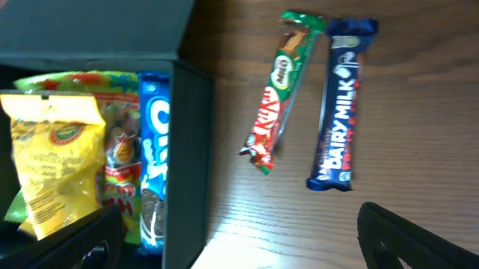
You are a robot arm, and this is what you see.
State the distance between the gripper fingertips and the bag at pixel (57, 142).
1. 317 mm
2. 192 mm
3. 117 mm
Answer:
2
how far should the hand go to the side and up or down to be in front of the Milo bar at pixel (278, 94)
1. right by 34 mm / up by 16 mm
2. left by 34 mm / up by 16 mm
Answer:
1
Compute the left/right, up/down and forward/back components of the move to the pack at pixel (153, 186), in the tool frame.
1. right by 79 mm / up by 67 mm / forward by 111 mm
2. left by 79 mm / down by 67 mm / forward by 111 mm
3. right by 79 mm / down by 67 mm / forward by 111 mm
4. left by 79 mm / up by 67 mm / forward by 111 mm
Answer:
2
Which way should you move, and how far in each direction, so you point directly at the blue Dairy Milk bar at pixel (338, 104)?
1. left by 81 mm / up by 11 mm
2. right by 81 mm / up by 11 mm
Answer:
2
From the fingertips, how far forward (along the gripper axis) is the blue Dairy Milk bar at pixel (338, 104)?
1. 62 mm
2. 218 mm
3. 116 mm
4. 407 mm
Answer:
3
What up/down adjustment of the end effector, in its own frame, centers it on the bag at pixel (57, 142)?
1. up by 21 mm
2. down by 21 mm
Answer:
2
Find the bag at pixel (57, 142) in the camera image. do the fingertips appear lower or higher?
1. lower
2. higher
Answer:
1
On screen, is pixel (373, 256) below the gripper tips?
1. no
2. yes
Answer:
2
